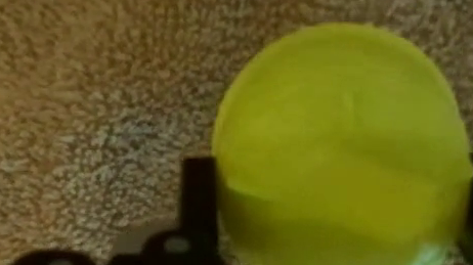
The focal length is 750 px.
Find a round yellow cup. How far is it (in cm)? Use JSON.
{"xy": [338, 129], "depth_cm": 14.3}
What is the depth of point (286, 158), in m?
0.14
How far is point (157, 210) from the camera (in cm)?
19.8
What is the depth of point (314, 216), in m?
0.14
